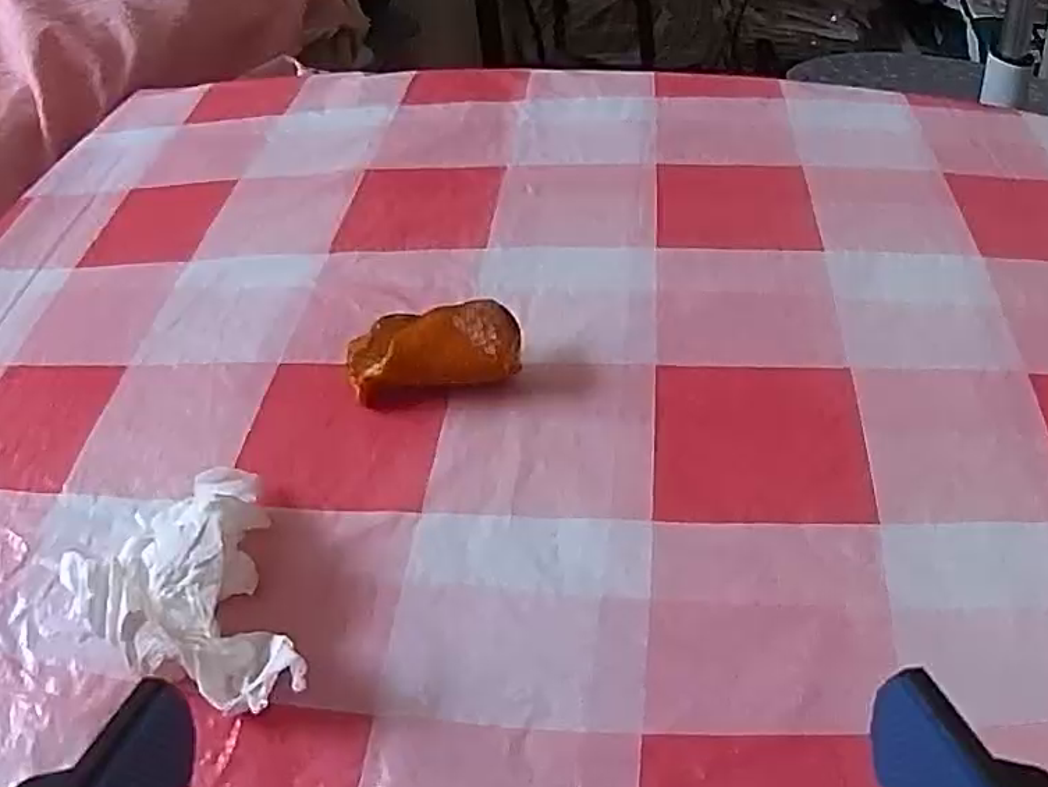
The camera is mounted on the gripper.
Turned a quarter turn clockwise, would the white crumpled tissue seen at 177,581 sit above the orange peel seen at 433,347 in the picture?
yes
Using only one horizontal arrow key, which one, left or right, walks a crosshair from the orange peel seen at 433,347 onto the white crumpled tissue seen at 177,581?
left
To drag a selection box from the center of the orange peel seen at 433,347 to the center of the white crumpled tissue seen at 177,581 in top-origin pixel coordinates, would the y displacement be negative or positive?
positive
